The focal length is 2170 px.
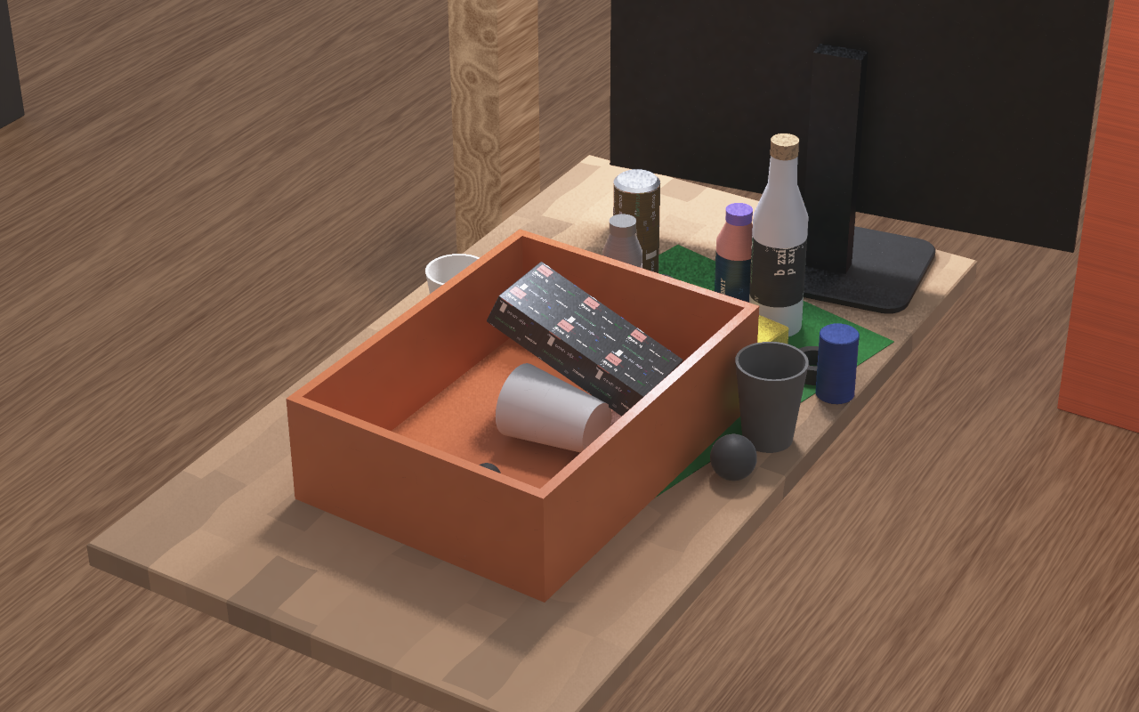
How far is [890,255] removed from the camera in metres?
2.55

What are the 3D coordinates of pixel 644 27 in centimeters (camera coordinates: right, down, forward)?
(8.6, -37.6, 248.7)

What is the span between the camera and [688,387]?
2157mm

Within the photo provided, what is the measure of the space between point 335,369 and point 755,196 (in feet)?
8.38

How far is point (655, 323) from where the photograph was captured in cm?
232.2

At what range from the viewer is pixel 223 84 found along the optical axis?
506.7 cm

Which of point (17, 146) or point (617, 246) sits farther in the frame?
point (17, 146)

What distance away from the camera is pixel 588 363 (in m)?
2.19

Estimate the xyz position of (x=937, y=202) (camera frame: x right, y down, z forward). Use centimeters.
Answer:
(41.5, -17.3, 245.4)

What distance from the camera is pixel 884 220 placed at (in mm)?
4508

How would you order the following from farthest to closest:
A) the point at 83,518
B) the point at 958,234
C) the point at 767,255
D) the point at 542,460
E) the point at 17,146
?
the point at 17,146, the point at 958,234, the point at 83,518, the point at 767,255, the point at 542,460

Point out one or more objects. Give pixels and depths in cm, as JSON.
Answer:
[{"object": "bottle", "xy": [779, 239], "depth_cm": 235.1}]

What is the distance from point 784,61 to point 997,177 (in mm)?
269

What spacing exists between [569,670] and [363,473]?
29.6cm

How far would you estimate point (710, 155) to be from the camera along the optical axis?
2.54 meters

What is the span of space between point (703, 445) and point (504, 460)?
0.20 meters

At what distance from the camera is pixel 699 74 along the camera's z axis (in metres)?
2.49

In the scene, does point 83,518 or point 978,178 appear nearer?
point 978,178
